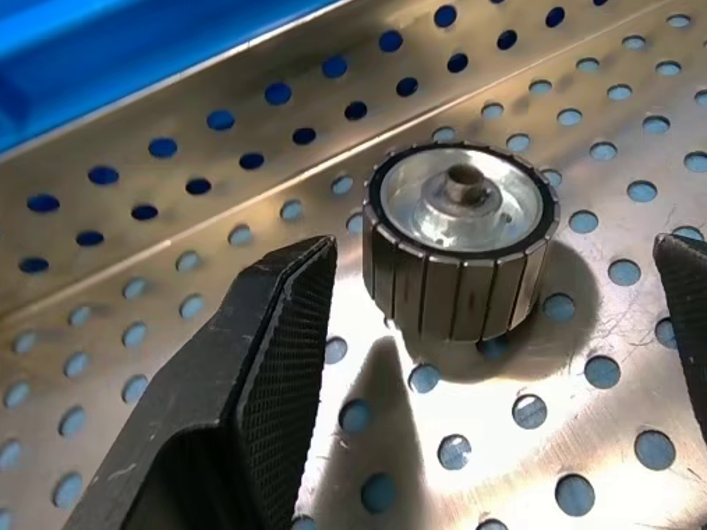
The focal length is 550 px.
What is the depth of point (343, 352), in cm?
12.5
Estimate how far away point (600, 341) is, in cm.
11.7
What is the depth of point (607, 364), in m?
0.113
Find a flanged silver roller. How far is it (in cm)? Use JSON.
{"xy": [462, 216], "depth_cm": 11.1}
